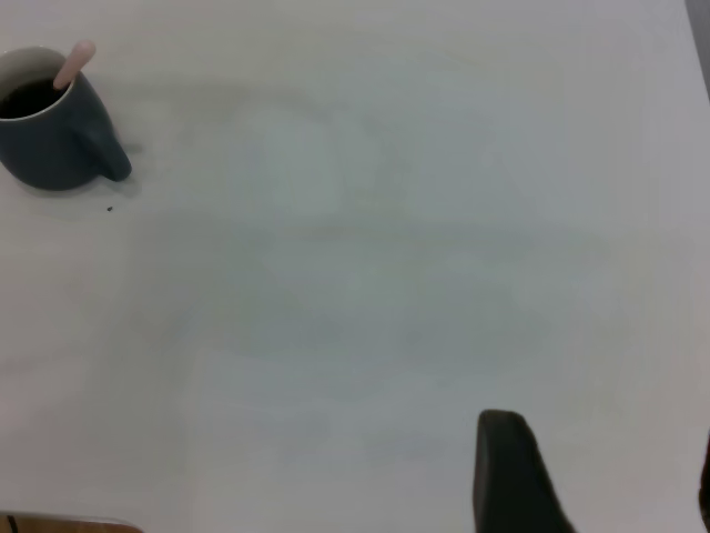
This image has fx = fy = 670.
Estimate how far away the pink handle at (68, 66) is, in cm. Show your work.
Actual span: about 4.5 cm
Endpoints: (53, 85), (91, 42)
Span in pixels = sqrt((91 - 53)^2 + (85 - 42)^2) = 57 px
Depth = focal length * actual span / span in pixels = 670 * 4.5 / 57 = 52.9 cm
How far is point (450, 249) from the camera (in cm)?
54.2
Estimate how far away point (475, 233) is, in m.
0.55
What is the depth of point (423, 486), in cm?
45.2
